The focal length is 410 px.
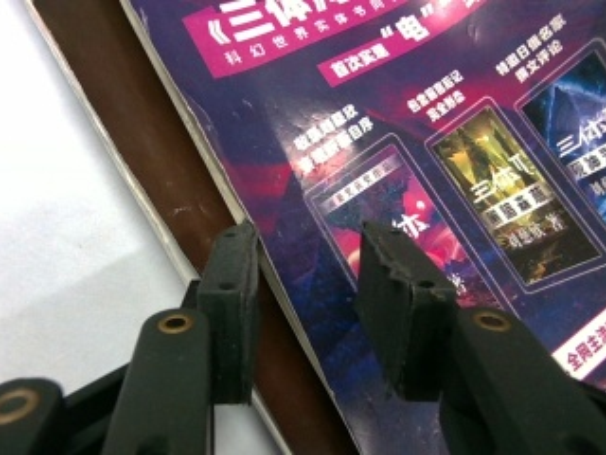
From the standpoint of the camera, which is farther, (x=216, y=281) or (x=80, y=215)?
(x=80, y=215)

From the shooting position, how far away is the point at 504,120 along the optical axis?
0.489 feet

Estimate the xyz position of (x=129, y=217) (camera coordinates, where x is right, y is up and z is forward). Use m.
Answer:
(-0.051, 0.003, 0.117)

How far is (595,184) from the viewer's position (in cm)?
15.0

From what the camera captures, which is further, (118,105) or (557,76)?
(557,76)

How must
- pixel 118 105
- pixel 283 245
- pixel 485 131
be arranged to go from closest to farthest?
pixel 283 245, pixel 118 105, pixel 485 131

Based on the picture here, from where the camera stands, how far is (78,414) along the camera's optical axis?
0.058 metres

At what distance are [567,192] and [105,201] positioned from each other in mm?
149

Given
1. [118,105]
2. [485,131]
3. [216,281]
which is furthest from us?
[485,131]

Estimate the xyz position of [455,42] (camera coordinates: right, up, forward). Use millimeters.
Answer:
(57, 69, 157)

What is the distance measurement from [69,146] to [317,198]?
0.077 m

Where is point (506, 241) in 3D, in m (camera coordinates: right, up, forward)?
(0.060, -0.004, 0.125)

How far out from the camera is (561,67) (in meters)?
0.167

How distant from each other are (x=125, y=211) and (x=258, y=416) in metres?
0.069

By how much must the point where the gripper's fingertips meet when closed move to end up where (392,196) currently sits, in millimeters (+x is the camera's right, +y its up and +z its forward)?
(23, 16, 5)

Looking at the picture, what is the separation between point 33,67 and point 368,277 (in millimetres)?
123

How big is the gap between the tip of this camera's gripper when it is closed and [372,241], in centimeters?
2.5

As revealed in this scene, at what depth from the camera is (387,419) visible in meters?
0.096

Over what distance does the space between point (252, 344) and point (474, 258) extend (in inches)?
2.86

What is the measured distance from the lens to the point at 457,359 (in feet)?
0.219

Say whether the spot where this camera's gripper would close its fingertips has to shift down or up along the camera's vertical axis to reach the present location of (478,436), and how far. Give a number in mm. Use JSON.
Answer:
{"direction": "down", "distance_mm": 23}

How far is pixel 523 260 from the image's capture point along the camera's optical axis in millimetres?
125

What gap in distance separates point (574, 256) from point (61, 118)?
0.541 feet

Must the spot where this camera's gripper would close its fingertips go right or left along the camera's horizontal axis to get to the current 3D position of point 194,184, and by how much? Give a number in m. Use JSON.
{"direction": "left", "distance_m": 0.035}

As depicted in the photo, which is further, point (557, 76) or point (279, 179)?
point (557, 76)

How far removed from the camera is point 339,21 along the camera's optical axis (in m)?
0.150

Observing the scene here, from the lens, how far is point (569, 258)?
0.131 meters
